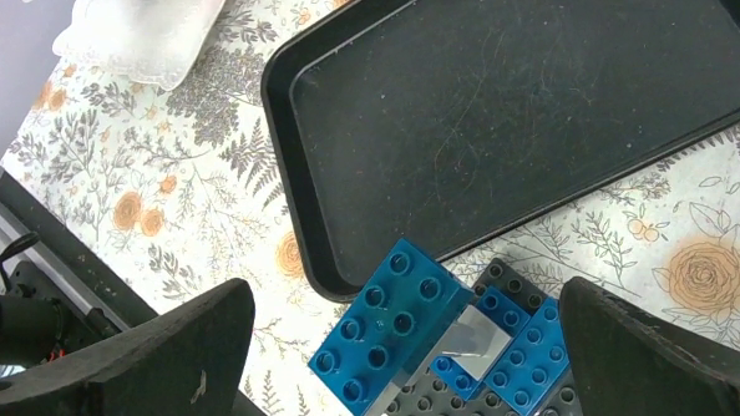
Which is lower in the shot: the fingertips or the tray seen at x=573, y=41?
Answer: The fingertips.
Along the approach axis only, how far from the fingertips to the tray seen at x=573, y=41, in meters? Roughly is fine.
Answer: 0.26 meters forward.
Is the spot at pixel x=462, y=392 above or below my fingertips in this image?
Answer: Below.
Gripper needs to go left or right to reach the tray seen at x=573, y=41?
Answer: right
